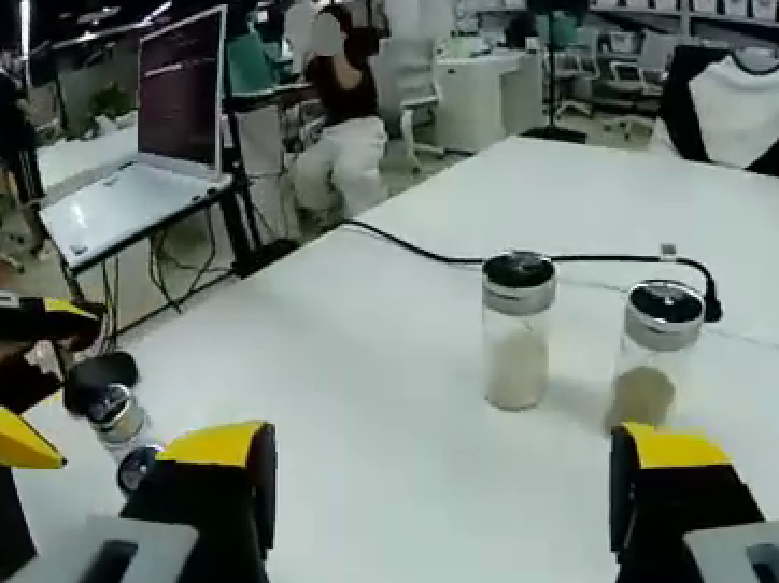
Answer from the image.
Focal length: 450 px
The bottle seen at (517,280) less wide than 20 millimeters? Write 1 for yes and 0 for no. 0
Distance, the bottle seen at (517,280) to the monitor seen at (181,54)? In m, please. 0.607
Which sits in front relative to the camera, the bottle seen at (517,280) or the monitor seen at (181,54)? bottle
